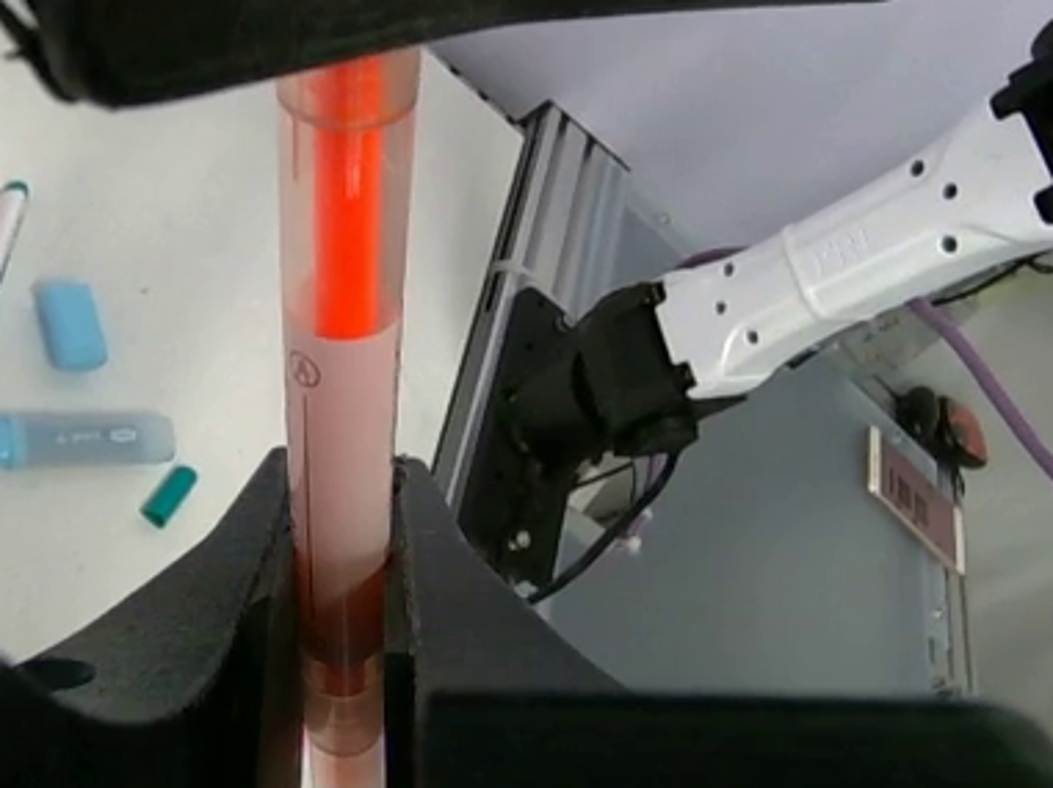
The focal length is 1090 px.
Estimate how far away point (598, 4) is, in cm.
7.1
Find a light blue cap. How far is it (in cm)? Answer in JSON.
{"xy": [76, 341], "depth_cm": 49.7}
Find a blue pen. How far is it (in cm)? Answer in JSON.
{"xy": [12, 441], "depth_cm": 46.3}
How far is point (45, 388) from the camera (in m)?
0.491
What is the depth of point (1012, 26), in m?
0.718
